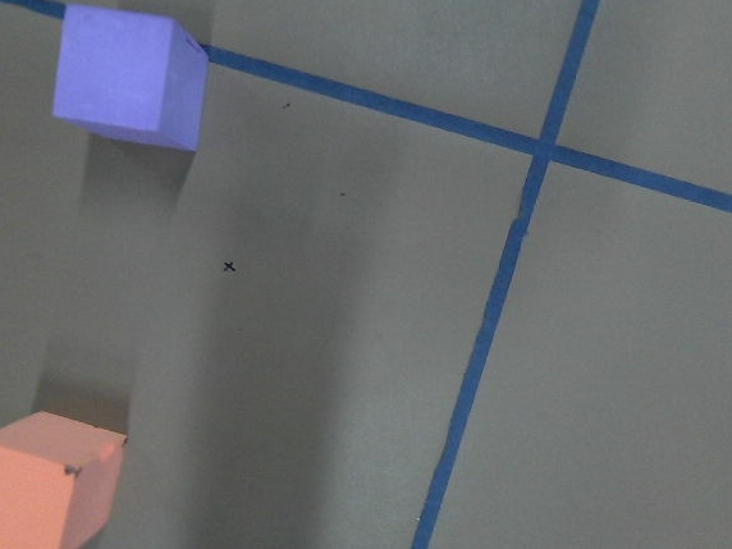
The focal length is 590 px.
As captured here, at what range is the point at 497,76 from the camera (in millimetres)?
360

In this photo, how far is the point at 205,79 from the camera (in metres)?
0.37

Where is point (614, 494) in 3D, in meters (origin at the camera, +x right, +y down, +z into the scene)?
(0.154, 0.136, 0.367)

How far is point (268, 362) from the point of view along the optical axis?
14.69 inches

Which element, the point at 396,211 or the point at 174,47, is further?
the point at 396,211

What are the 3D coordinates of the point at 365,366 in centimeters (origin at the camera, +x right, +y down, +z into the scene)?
(0.0, 5.8, 37.0)

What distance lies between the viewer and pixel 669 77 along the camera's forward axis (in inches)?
14.00

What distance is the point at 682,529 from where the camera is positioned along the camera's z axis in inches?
14.40

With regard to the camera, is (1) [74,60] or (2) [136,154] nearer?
(1) [74,60]

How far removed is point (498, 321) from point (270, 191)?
0.16 meters

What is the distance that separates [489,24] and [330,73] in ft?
0.33

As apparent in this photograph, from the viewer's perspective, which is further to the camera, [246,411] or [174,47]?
[246,411]

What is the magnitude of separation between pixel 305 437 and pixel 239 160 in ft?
0.59

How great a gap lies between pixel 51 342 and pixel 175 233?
0.355 ft

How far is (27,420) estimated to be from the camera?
362 millimetres

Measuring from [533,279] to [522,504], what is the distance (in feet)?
0.46

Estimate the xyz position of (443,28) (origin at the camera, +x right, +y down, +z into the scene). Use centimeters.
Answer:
(4.7, -14.9, 36.0)

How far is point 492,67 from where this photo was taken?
1.181 ft

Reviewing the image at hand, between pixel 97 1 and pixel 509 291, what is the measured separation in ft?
1.03

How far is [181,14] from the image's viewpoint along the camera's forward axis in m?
0.37

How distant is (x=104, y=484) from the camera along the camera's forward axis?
0.36 m
